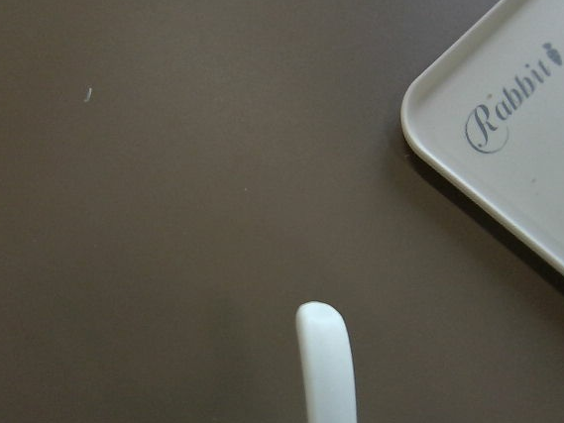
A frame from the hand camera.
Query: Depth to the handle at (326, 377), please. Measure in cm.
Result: 12.5 cm
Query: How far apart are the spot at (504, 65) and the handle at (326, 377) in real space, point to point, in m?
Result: 0.236 m
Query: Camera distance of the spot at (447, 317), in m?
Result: 0.232 m
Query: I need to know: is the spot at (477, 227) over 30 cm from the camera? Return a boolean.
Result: false
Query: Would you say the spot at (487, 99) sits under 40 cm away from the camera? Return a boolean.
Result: true
